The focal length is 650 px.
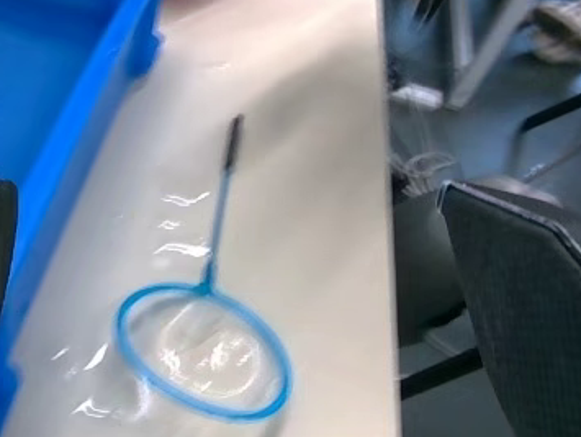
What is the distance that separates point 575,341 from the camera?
7.2 cm

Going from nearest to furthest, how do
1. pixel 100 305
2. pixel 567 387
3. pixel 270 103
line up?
pixel 567 387
pixel 100 305
pixel 270 103

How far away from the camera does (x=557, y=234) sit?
0.249 feet

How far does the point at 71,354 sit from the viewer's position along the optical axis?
25.2cm

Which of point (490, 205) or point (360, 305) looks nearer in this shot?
point (490, 205)

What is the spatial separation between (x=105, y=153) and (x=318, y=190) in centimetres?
11.5

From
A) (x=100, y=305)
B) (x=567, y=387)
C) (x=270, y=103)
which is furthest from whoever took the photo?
(x=270, y=103)

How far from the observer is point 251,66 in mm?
419

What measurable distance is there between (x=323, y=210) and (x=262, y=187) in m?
0.034

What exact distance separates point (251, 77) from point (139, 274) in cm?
17.5

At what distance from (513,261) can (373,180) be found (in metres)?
0.293

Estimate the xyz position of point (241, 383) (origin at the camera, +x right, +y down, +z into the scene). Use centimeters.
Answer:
(-2.1, 6.5, 26.6)

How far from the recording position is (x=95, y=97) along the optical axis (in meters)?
0.232

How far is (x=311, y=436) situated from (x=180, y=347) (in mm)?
62

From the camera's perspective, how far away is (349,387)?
11.05 inches

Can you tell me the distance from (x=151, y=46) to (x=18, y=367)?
7.83 inches

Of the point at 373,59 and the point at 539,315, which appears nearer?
the point at 539,315

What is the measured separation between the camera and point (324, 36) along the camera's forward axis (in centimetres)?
47.1

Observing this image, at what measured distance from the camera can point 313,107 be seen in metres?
0.408

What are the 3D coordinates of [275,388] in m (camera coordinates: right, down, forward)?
(-0.007, 0.068, 0.269)

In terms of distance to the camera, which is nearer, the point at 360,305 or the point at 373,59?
the point at 360,305

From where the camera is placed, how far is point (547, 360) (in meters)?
0.077

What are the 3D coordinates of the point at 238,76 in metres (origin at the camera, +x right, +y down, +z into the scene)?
(-0.034, -0.092, 0.408)
